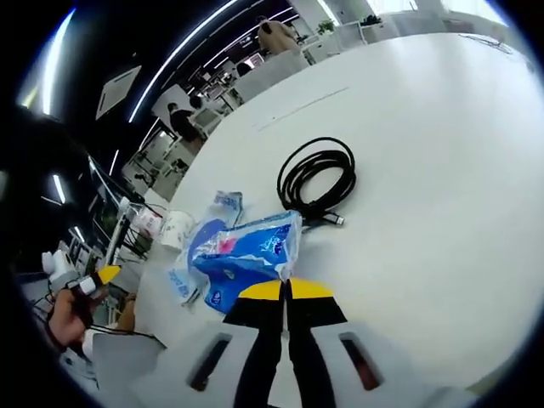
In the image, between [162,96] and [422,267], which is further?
[162,96]

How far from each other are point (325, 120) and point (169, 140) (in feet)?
17.429

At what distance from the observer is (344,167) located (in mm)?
207

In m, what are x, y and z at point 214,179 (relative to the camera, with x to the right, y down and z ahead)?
(-0.175, -0.054, 0.464)

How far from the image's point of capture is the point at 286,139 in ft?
1.181

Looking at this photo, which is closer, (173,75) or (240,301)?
(240,301)

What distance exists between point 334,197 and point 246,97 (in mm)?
1132

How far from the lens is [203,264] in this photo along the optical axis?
6.35 inches

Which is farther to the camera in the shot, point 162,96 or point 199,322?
point 162,96

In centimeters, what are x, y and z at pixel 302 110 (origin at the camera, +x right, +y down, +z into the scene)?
(5.9, -23.1, 42.3)

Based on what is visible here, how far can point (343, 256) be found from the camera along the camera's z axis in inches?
6.18

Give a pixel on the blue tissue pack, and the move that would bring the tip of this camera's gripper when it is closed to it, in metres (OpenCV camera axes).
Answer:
(249, 255), offset (-0.034, -0.012, 0.006)

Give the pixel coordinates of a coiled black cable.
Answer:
(317, 177)

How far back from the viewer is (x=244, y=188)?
0.338 meters

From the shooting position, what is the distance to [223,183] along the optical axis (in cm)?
41.2

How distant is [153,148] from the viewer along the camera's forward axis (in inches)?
164.80

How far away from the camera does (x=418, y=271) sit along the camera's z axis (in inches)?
4.15

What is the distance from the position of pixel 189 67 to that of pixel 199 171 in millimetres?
5317

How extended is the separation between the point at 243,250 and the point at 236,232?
0.026m
